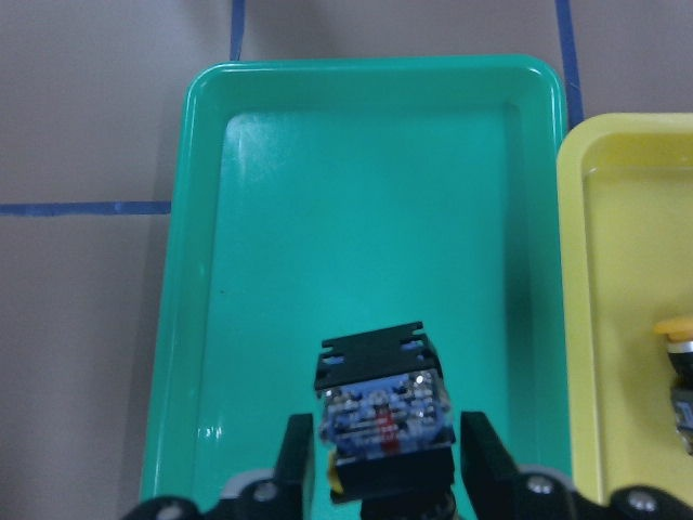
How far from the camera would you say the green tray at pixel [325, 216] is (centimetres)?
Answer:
34.3
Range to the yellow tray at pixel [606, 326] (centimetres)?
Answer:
31.0
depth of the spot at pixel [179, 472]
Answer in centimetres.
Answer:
30.6
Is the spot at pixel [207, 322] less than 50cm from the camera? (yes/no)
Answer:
yes
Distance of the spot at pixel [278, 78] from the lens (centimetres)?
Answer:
34.3
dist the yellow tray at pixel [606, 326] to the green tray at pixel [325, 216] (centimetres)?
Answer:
19.2
